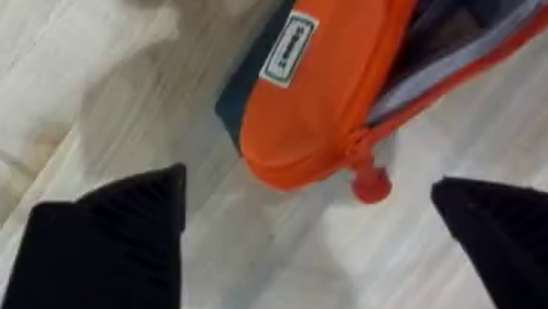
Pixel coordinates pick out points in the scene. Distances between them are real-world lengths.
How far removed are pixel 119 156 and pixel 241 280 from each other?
0.111 m

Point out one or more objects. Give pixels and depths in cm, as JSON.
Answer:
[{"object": "small white label", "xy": [285, 47], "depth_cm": 28.3}]

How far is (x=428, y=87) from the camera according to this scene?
251 mm

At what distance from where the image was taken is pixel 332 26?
26.6 centimetres

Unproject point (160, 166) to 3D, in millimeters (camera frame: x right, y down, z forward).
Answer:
(-68, 7, 325)

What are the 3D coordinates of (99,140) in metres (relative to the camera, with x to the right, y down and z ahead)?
(-0.102, -0.008, 0.314)

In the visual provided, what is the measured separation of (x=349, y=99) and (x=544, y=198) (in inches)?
3.26

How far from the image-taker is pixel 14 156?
0.305m

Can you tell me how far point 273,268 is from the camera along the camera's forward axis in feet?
1.170

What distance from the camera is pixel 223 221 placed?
1.122 feet

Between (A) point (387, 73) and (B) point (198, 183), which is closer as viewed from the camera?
(A) point (387, 73)

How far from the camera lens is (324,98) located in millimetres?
255

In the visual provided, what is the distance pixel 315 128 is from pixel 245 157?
2.19 inches

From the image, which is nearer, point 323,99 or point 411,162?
point 323,99

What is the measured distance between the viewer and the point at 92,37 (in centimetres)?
30.0

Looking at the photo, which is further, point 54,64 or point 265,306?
point 265,306

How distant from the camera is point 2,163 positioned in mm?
304

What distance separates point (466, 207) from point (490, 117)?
7.45 inches
